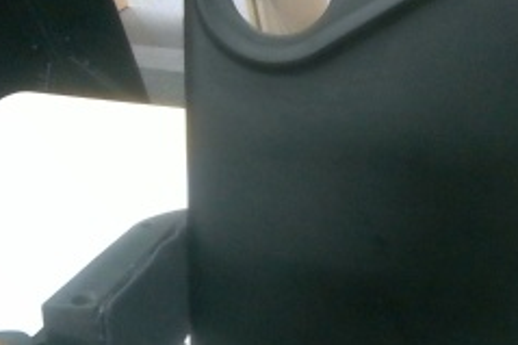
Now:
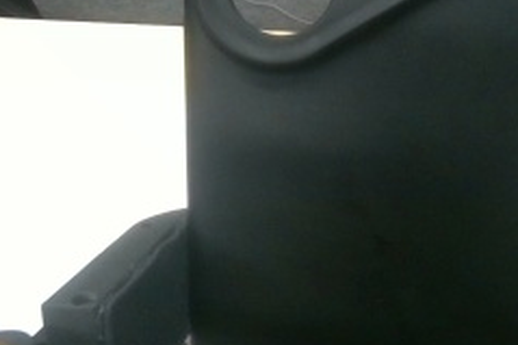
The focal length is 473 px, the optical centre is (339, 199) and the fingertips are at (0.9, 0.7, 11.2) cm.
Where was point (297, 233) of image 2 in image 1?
[462, 217]
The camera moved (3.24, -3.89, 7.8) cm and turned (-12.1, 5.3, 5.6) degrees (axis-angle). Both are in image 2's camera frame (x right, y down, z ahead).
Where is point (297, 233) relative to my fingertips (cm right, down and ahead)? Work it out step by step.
In image 1: (462, 217)
Lens distortion: small
With the camera's turn undone = (462, 217) rotated by (12.1, -5.3, -5.6) degrees = (414, 107)
Parallax in y = 107 - 233 = -126 px
Pixels from centre = 107 - 199 = -92 px
Depth = (focal length * move down - pixels from centre * move ahead) / parallax = (473 * (-3.89) - (-92) * 7.8) / (-126) = (-1839.97 - (-717.6)) / (-126) = -1122.37 / (-126) = 8.9 cm
Right of the camera = (x - centre x) * depth / focal length = (297 - 339) * 8.9 / 473 = -0.8 cm
Down from the camera = (y - centre y) * depth / focal length = (233 - 199) * 8.9 / 473 = 0.6 cm
From the fingertips = (right, down, depth) - fingertips = (-0.8, 0.6, 8.9) - (0.9, 0.7, 11.2) = (-1.7, -0.1, -2.3) cm
Is that point where the fingertips would close? yes
